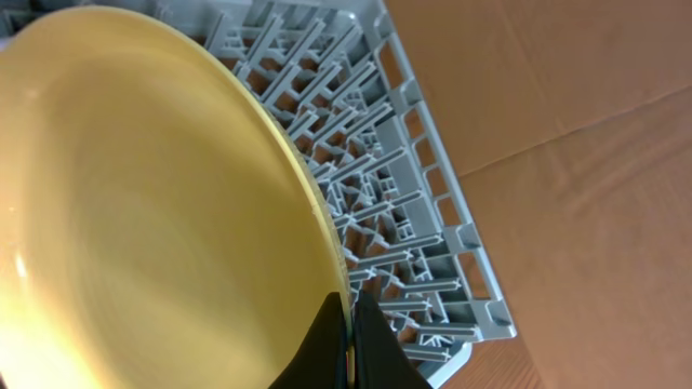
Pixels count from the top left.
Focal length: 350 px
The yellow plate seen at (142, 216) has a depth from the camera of 122 millimetres.
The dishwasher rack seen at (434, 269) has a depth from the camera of 453 millimetres.
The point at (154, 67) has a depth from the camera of 104 millimetres.
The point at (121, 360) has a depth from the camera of 130 millimetres.
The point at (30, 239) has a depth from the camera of 133 millimetres.
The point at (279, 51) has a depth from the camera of 425 millimetres.
